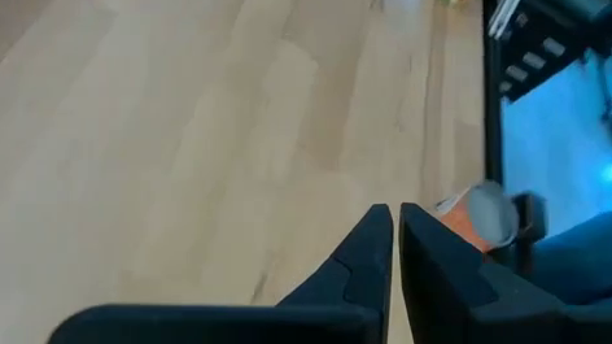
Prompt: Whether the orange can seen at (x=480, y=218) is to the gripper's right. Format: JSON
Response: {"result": true}

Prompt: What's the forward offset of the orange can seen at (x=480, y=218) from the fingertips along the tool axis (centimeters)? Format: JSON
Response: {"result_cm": 26}

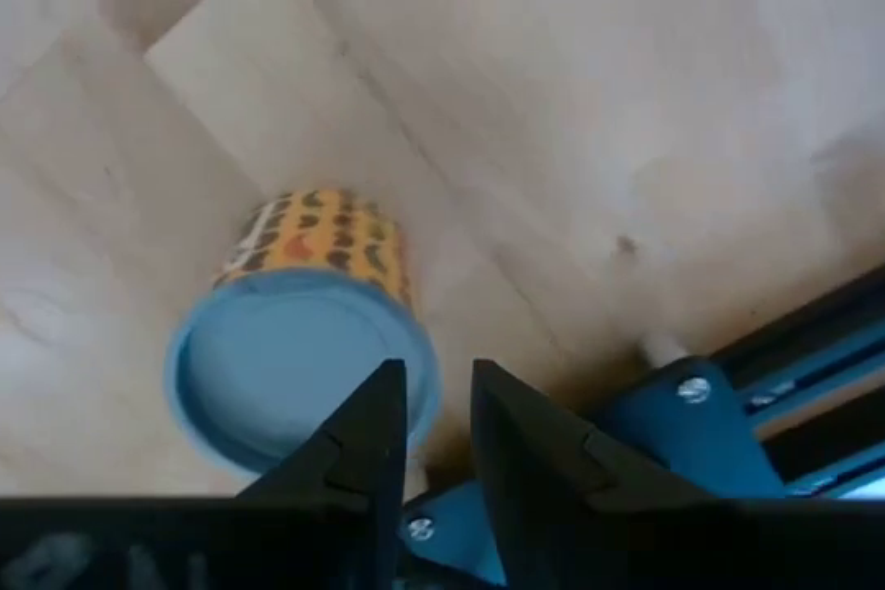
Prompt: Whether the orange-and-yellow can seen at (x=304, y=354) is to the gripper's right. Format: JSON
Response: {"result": false}

